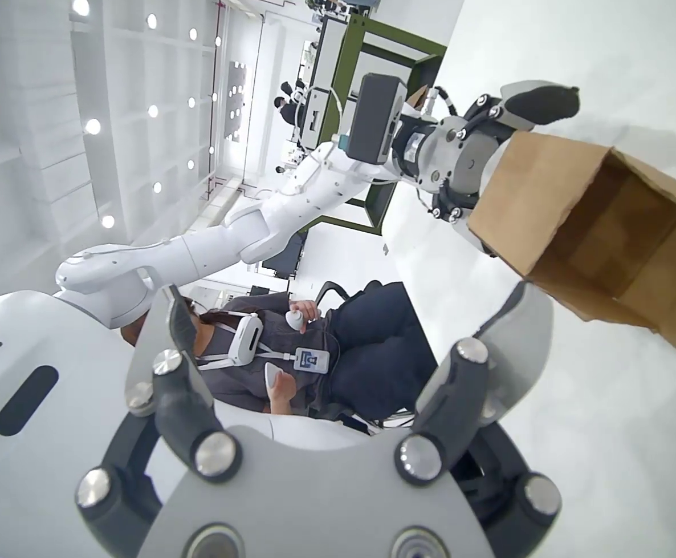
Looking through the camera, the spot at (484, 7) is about 36.4 centimetres away.
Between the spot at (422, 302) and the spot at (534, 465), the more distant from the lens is the spot at (422, 302).
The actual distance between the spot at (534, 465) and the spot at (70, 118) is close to 539.8 centimetres.
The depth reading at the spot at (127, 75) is 388.7 centimetres.
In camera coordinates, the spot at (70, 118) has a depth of 323.2 centimetres.
